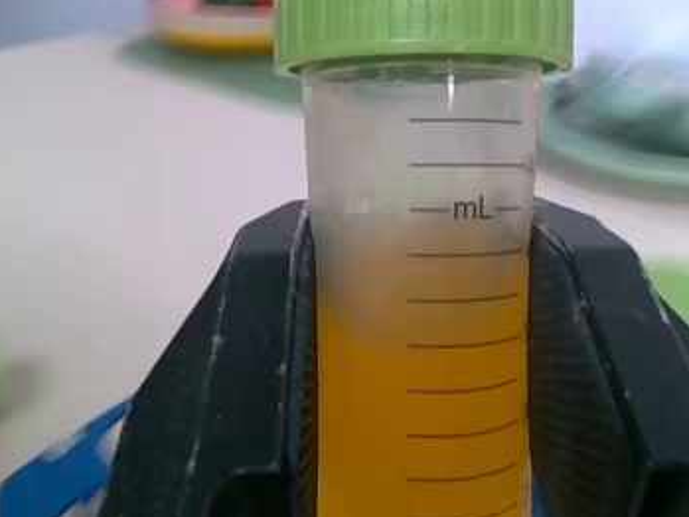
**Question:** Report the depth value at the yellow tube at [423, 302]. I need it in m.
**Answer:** 0.084 metres or so.

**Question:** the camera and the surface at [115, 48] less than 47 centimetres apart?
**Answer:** No

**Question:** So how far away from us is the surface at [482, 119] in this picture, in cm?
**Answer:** Approximately 8.1 centimetres.

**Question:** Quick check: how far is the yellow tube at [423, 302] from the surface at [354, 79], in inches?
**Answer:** Best guess: 1.0 inches.

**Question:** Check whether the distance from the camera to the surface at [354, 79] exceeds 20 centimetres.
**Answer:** No

